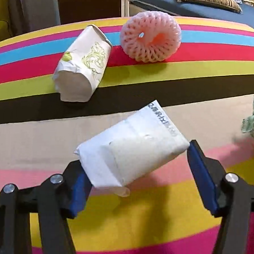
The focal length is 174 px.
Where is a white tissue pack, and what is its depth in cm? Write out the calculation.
Location: (136, 144)
Edge pixels: (112, 126), (147, 173)
Size in the image = sqrt((147 - 112)**2 + (173 - 126)**2) = 59 px
Physical size ~ 3.5 cm
Distance from the camera = focal length * physical size / size in the image = 174 * 3.5 / 59 = 10.3 cm
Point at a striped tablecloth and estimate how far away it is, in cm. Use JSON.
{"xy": [145, 232], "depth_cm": 9.7}
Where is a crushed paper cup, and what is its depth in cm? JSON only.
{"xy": [83, 66], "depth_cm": 17.0}
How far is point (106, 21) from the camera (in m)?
0.379
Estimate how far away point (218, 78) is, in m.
0.228
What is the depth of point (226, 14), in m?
1.047
